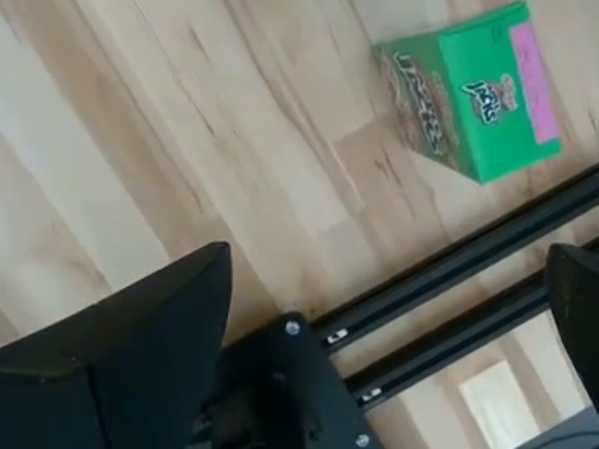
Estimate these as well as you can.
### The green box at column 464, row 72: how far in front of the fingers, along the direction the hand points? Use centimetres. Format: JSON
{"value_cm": 12.1}

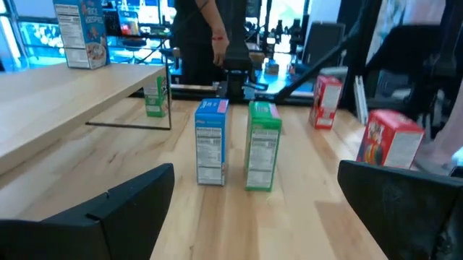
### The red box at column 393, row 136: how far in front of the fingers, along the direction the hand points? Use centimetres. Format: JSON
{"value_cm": 21.5}

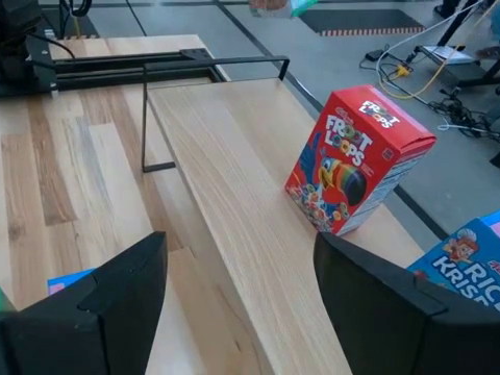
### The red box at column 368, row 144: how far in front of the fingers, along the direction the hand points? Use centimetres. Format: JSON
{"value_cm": 14.4}

